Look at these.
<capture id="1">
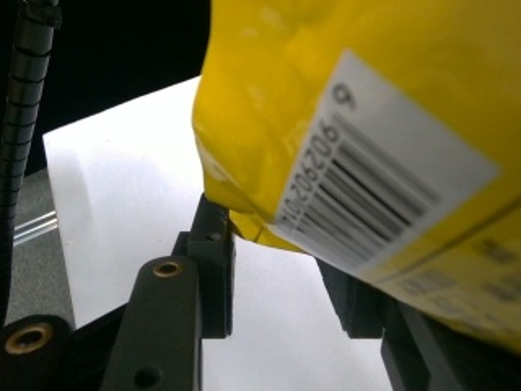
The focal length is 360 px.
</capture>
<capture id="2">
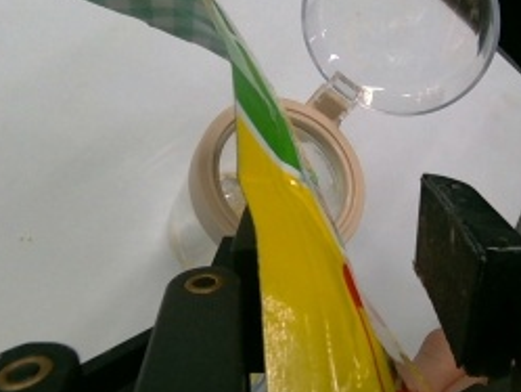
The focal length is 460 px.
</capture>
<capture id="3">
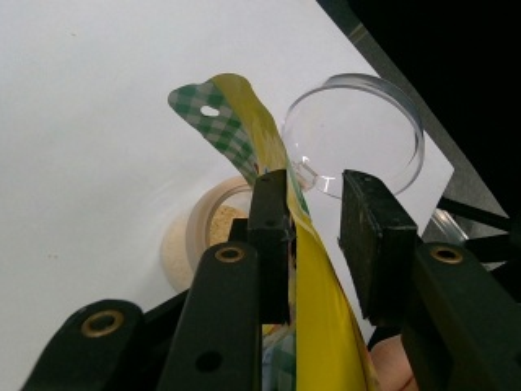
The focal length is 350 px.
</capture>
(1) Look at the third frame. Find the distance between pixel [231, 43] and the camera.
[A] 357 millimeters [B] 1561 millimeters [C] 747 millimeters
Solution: [A]
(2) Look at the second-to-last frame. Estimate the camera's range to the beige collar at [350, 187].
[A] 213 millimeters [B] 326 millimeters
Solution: [A]
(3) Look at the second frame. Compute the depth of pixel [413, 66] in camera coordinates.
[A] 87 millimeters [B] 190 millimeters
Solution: [B]
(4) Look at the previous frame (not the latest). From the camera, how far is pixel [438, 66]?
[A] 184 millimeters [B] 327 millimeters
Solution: [A]
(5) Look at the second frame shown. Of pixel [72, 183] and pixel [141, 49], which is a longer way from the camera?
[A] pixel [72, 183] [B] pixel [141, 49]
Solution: [B]
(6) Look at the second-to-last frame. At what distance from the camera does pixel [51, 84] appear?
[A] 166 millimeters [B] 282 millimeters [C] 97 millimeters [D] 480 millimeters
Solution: [B]
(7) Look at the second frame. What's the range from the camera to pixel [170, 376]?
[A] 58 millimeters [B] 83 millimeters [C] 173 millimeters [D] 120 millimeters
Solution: [A]
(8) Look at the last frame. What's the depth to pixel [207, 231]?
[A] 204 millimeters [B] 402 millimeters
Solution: [A]
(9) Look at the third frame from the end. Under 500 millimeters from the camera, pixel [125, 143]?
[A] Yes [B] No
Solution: [A]
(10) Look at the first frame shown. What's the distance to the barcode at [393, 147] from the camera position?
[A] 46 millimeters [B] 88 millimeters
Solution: [A]
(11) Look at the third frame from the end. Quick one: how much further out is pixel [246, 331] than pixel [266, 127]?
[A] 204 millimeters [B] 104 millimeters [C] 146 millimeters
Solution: [C]
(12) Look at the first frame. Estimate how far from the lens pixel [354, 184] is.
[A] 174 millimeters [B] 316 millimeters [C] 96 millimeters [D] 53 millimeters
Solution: [D]
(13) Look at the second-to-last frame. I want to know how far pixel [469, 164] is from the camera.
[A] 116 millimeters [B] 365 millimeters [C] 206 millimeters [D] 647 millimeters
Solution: [B]
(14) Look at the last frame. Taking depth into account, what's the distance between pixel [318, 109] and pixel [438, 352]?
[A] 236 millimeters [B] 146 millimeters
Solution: [B]
